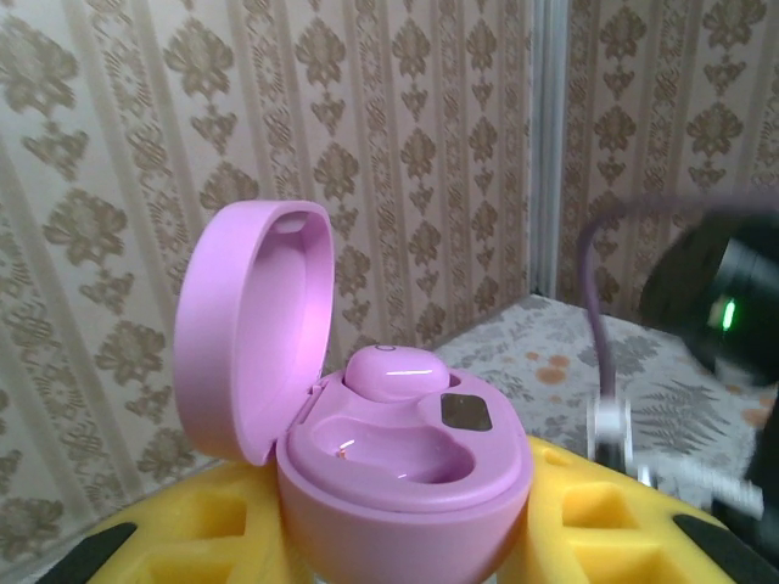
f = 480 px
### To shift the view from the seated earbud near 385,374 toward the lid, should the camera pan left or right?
Left

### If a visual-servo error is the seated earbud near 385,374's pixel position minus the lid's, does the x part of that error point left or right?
Right

